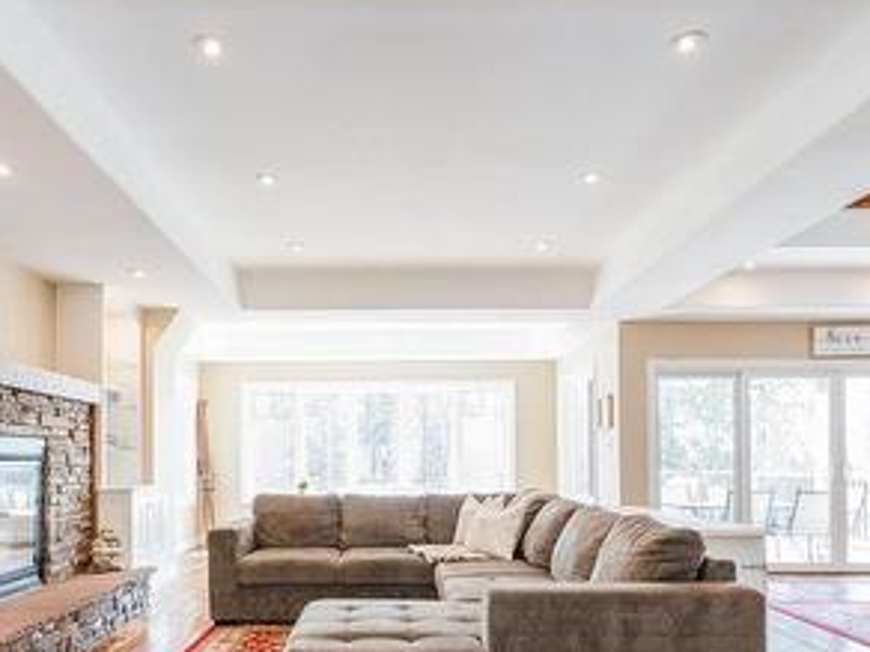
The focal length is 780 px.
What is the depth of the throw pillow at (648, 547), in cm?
264.1
